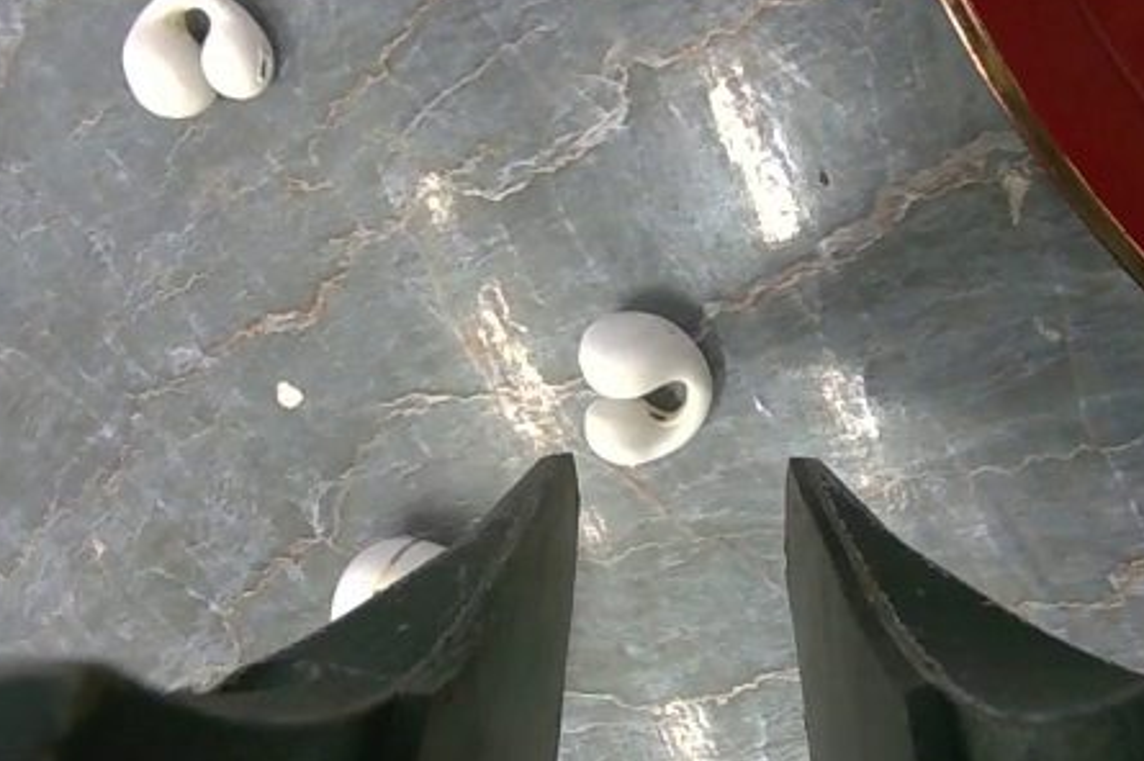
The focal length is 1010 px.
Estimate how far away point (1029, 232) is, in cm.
14.6
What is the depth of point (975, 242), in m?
0.150
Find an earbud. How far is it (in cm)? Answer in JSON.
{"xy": [176, 75], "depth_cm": 18.3}
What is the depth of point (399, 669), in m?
0.074
